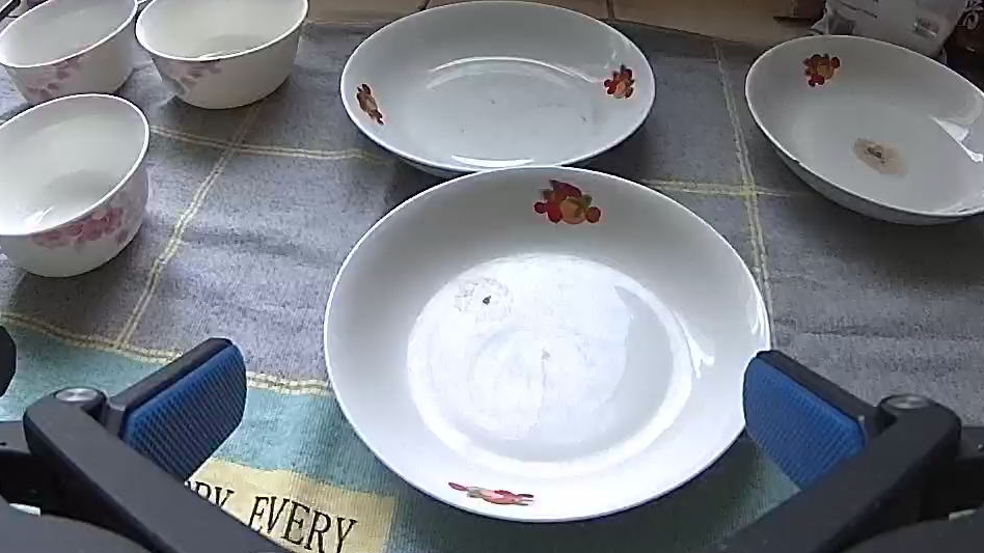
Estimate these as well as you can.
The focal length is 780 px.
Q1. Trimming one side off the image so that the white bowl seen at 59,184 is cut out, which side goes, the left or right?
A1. Left

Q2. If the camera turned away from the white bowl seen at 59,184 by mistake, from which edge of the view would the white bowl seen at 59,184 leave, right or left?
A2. Left

